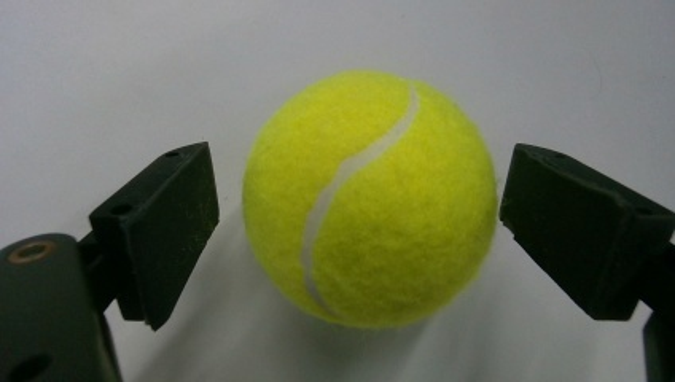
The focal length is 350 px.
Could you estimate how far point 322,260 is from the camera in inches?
2.65

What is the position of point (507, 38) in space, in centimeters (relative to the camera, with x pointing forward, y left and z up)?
(18.6, -9.2, 8.3)

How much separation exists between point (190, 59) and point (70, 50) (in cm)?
4.6

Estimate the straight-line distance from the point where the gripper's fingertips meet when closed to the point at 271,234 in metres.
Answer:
0.042

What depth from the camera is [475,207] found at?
0.071m

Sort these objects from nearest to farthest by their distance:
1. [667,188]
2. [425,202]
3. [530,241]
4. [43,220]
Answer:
[425,202] → [530,241] → [43,220] → [667,188]

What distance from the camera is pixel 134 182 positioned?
7.6 cm

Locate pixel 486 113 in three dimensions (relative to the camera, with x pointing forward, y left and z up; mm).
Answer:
(161, -69, 36)

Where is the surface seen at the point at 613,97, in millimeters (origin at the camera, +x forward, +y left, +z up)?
(181, -146, 49)

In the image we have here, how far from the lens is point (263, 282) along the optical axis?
0.369 ft

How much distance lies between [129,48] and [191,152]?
0.292 ft

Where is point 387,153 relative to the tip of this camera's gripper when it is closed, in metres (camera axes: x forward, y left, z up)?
(-0.043, -0.005, 0.002)

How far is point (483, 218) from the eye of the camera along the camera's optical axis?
0.073 meters

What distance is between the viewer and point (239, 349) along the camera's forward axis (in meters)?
0.103

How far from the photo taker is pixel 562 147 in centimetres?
16.0

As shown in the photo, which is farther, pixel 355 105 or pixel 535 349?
pixel 535 349

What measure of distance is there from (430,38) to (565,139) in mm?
82

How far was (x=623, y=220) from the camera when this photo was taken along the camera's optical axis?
0.207 feet

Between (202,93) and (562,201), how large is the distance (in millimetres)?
130

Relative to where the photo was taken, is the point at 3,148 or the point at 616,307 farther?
the point at 3,148

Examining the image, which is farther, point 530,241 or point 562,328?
point 562,328

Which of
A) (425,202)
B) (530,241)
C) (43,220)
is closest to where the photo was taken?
(425,202)

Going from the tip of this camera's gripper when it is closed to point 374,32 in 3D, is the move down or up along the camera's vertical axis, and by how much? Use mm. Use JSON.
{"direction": "up", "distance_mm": 74}

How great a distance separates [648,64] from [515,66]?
88 millimetres

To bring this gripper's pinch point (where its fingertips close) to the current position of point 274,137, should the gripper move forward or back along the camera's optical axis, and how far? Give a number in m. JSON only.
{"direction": "back", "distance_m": 0.034}

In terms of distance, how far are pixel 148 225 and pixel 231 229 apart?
0.052 metres

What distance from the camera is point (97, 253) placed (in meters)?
0.065
